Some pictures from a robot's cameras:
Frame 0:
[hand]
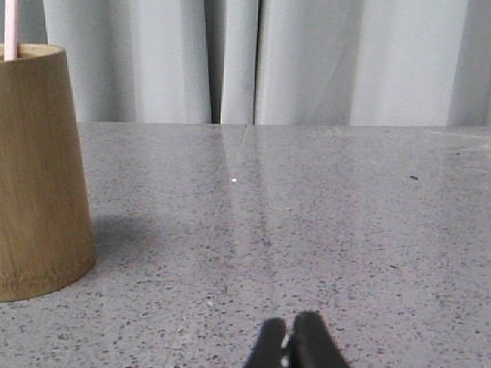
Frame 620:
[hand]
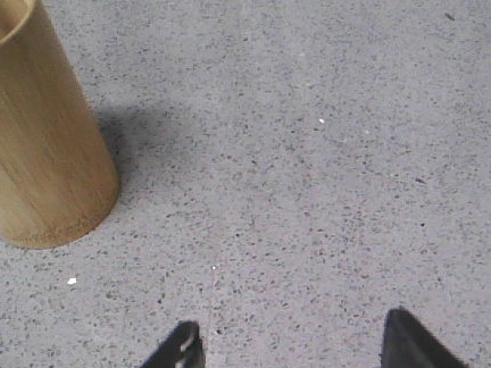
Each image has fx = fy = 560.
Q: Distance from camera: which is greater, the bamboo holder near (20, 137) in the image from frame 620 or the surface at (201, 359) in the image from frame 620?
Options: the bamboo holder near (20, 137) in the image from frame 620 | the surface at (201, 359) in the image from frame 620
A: the bamboo holder near (20, 137) in the image from frame 620
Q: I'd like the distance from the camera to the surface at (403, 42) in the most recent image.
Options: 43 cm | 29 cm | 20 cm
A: 43 cm
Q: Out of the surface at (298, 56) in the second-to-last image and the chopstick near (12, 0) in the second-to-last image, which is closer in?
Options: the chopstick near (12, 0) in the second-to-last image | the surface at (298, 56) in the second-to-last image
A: the chopstick near (12, 0) in the second-to-last image
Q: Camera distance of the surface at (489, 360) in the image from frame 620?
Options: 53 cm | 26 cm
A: 26 cm
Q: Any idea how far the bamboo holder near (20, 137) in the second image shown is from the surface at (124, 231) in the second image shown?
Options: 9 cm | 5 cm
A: 9 cm
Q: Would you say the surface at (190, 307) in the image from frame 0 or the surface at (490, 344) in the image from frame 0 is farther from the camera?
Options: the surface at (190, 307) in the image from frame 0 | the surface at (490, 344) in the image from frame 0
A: the surface at (190, 307) in the image from frame 0
